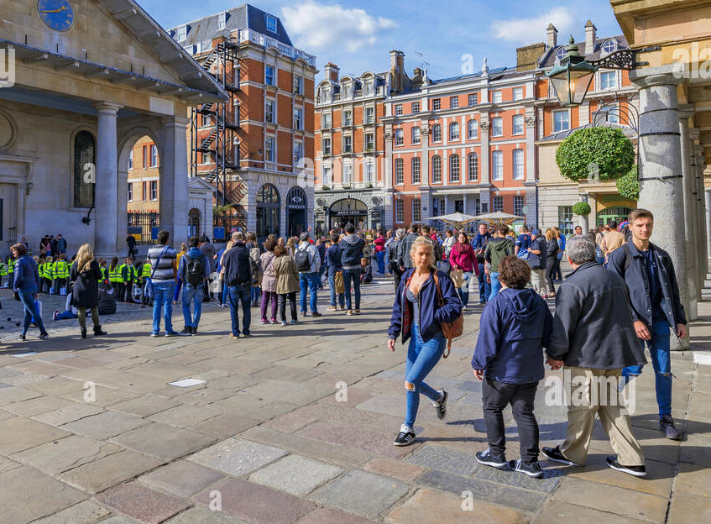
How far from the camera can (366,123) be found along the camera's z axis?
2224 inches

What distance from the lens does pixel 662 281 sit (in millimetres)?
4908

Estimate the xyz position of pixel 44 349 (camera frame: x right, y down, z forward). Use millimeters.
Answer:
(-4879, 1357, 8725)

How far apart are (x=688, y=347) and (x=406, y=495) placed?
5900 millimetres

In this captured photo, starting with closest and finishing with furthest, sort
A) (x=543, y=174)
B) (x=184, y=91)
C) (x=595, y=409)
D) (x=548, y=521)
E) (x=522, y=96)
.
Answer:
(x=548, y=521) < (x=595, y=409) < (x=184, y=91) < (x=543, y=174) < (x=522, y=96)

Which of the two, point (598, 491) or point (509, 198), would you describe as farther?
point (509, 198)

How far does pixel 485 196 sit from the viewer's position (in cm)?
5001

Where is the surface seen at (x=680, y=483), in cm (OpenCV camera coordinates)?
(222, 150, 400)

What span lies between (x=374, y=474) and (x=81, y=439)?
259 cm

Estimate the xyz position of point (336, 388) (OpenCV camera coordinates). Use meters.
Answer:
(-0.22, 1.41, 6.42)

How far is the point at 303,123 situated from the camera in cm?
4597

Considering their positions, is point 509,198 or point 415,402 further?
point 509,198

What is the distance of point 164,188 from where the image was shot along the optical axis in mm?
24092

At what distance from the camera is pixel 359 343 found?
9.01 m

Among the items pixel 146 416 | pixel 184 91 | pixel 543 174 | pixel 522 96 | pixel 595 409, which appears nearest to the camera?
pixel 595 409

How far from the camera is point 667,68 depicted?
23.2 ft

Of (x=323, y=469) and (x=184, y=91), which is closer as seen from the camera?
(x=323, y=469)

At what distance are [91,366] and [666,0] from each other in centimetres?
880

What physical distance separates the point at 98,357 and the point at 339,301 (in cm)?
615

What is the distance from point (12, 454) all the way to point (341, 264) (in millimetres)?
8752

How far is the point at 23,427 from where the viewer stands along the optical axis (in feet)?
16.9

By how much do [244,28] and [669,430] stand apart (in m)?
45.3

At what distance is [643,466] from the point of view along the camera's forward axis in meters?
4.07
